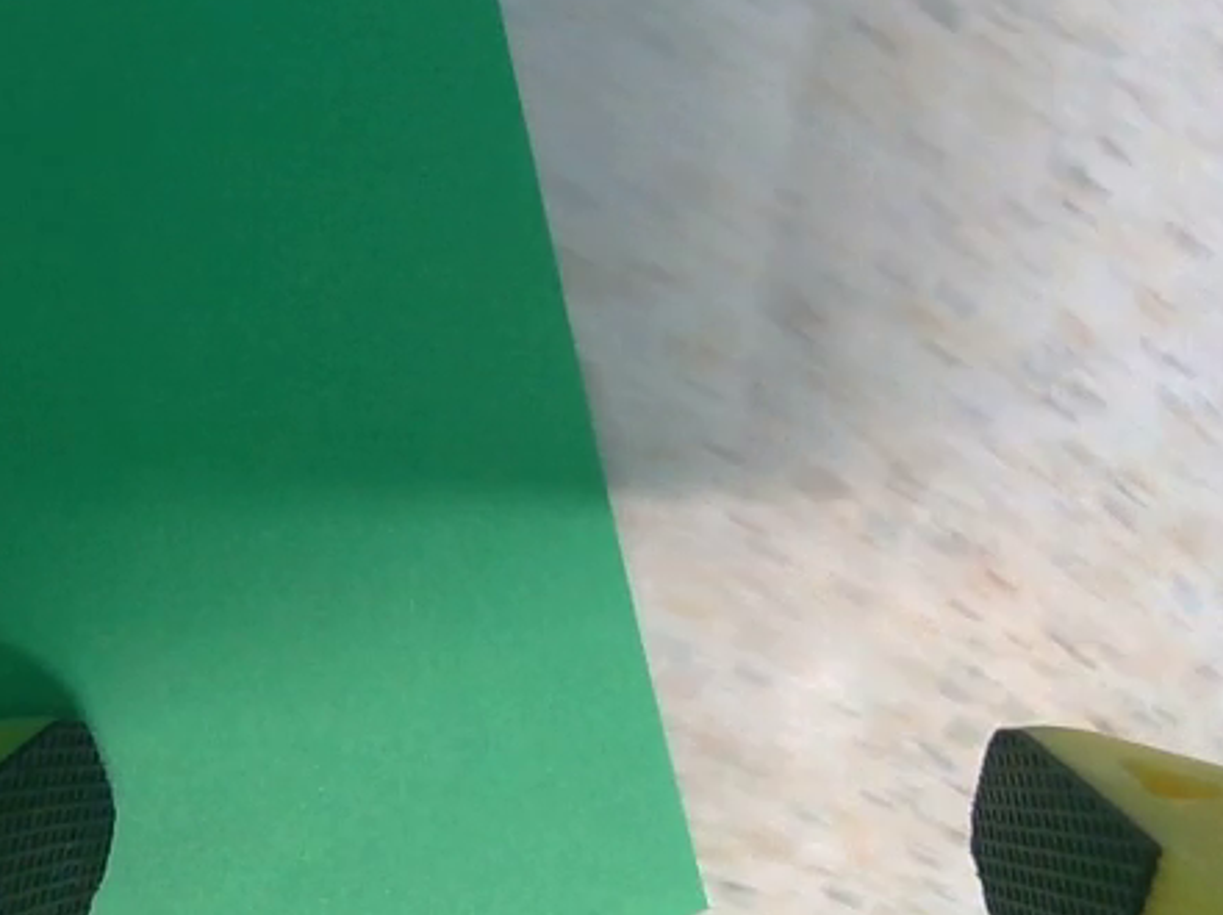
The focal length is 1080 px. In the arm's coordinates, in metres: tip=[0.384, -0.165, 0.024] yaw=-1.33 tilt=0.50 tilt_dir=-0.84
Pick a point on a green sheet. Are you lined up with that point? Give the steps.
Green sheet: at (103, 356)
Going straight down, the gripper lands at: (473, 697)
Offset right in the image ~ -0.031 m
Offset up in the image ~ 0.036 m
Image right, in the arm's axes = (cos(yaw), sin(yaw)) = (cos(-1.33), sin(-1.33)) = (0.238, -0.971)
Image up, in the arm's axes = (-sin(yaw), cos(yaw)) = (0.971, 0.238)
Move = offset right * image right + offset up * image up = -0.031 * (0.238, -0.971) + 0.036 * (0.971, 0.238) = (0.028, 0.039) m
Target = tip + move = (0.384, -0.165) + (0.028, 0.039) = (0.412, -0.126) m
Distance to move = sqrt(0.028**2 + 0.039**2) = 0.048 m
Lined up (within 0.02 m)? 0.048 >= 0.02, so no
